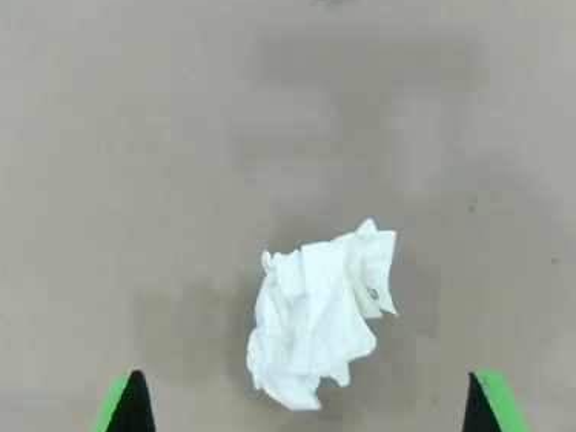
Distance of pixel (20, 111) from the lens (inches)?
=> About 8.3 inches.
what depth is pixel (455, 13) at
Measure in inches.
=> About 7.2 inches.
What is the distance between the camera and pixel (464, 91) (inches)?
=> About 7.3 inches.
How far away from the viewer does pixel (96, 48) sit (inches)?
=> About 8.0 inches.
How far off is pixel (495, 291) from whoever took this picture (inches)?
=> About 7.5 inches.
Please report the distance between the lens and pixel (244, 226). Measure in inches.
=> About 7.9 inches.
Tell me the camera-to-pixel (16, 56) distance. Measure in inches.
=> About 8.2 inches.
